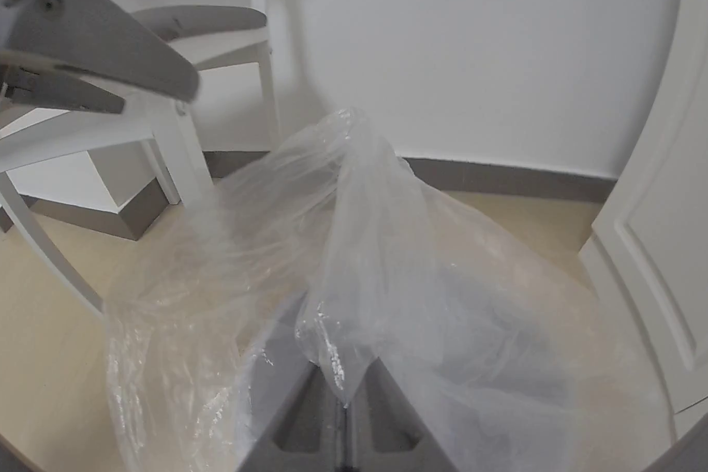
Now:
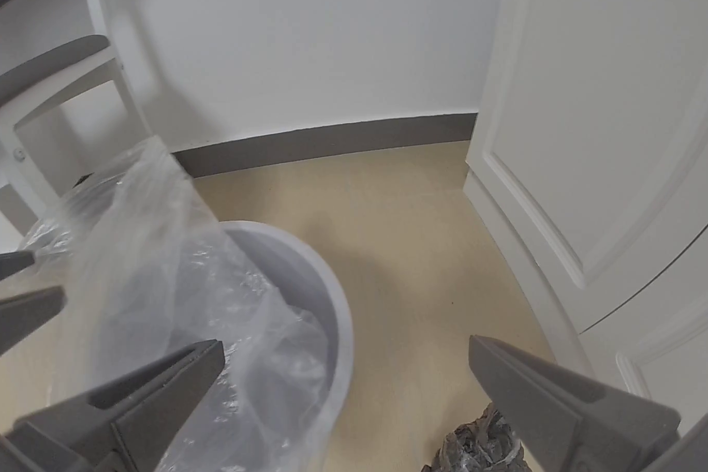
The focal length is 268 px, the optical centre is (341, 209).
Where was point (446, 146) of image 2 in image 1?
[561, 205]
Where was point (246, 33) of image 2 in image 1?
[402, 50]
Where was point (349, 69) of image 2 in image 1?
[493, 108]
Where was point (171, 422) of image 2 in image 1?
on the gripper
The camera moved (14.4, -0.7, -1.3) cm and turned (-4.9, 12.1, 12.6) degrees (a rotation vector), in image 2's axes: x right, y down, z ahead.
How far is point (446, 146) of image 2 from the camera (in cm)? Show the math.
Same point in image 1: (561, 205)
Lens distortion: too large to triangulate
Estimated depth ≈ 73.8 cm
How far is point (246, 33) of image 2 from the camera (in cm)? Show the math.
Same point in image 1: (402, 50)
Lens distortion: too large to triangulate
Estimated depth ≈ 47.8 cm
